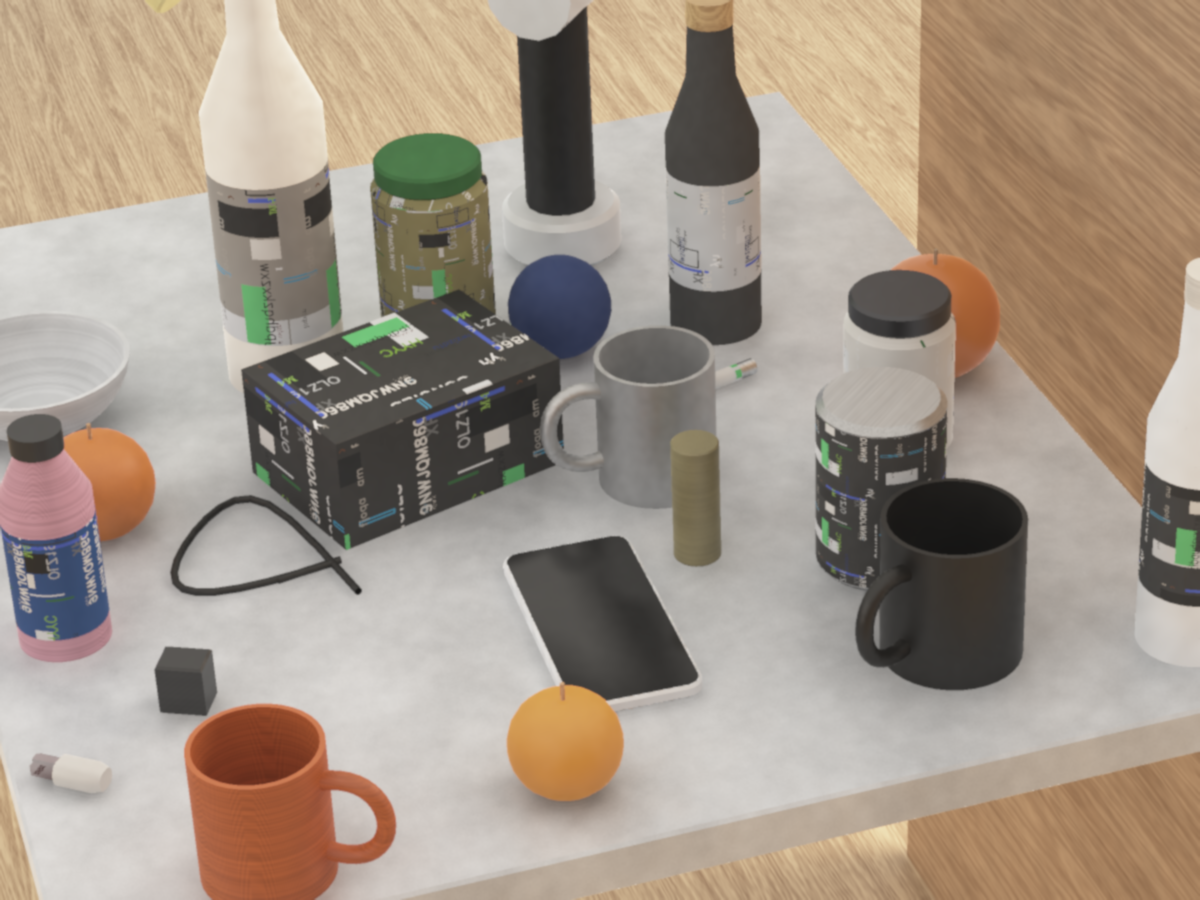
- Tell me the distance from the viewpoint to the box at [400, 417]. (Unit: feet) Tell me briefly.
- Approximately 6.1 ft.
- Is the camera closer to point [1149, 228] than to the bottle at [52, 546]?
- no
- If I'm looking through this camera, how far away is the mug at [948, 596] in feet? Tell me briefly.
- Roughly 5.6 ft.
